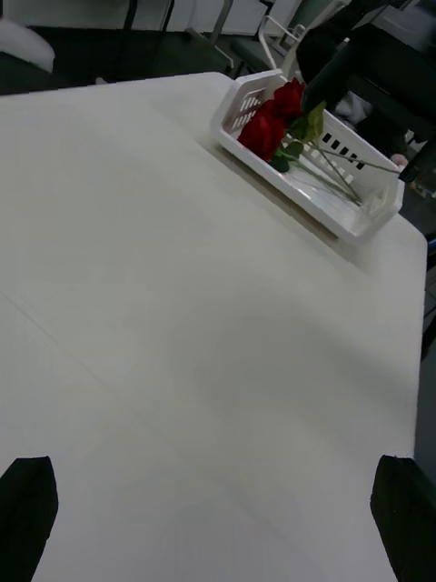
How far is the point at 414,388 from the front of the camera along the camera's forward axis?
0.524m

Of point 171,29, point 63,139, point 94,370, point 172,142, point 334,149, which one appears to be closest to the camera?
point 94,370

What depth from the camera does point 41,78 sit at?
6.139ft

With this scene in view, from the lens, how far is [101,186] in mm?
473

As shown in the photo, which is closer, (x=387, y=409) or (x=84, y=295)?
(x=84, y=295)

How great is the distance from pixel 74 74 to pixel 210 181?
1.981 meters

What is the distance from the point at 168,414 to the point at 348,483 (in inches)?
8.24

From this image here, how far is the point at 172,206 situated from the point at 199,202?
0.183ft

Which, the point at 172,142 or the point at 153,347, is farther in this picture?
the point at 172,142

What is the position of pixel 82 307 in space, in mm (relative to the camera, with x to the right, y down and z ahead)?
(-133, 16, 354)

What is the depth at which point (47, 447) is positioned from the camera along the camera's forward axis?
270 mm

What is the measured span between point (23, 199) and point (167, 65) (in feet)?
9.533

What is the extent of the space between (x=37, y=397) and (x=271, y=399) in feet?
0.766

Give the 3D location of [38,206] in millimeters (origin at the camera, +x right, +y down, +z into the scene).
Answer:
(-203, -97, 405)

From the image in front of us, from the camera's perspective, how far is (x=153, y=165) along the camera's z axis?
557 mm

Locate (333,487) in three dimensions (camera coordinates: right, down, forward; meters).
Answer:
(0.121, 0.202, 0.363)

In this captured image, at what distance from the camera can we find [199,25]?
343.7 centimetres

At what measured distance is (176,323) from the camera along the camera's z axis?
0.396 m

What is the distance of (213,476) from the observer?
0.315 metres

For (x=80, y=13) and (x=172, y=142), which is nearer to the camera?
(x=172, y=142)

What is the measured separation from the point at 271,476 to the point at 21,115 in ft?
1.802

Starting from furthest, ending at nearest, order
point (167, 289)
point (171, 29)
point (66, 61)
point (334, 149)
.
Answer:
point (171, 29) → point (66, 61) → point (334, 149) → point (167, 289)

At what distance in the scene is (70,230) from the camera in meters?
0.406
